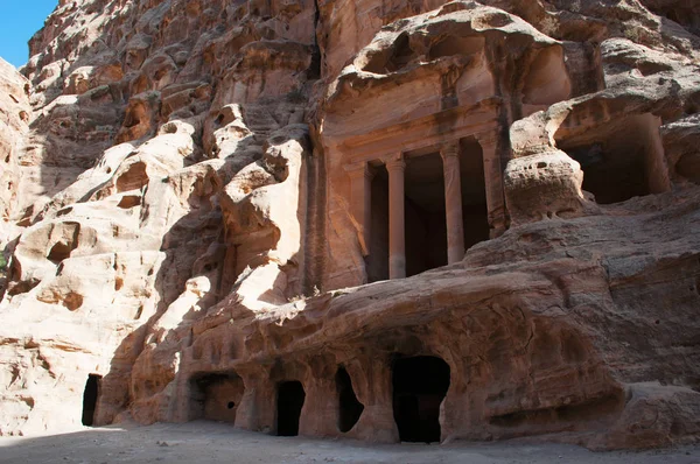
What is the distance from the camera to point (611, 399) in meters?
8.27

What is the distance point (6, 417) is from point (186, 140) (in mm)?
13133

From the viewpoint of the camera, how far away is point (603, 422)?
8133 mm

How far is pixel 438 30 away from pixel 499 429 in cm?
1130

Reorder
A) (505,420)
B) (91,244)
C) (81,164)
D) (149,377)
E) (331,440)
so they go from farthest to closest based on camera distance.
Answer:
(81,164) → (91,244) → (149,377) → (331,440) → (505,420)

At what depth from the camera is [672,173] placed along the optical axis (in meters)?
11.0

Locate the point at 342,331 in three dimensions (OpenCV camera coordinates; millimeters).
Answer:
(-138, 1819, 11188)

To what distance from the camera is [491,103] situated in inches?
631

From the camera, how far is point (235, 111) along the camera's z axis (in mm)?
23641

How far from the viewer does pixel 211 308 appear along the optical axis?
1541 centimetres

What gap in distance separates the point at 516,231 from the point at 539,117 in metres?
3.57

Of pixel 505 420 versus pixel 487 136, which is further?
pixel 487 136

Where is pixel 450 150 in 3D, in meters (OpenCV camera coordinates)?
(2.71, -2.18, 16.50)

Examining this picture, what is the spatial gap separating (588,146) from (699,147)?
3458mm

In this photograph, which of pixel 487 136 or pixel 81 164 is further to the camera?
pixel 81 164

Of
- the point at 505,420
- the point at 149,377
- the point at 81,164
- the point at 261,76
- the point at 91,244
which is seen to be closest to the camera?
the point at 505,420

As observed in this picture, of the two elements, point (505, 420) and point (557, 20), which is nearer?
point (505, 420)

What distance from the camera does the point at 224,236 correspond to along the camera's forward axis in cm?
1906

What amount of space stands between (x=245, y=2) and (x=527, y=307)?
2613 centimetres

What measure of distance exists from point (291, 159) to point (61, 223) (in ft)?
25.2

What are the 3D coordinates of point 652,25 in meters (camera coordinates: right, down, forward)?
(7.15, -4.89, 14.49)

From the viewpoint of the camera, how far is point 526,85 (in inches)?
647

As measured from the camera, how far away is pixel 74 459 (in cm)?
852
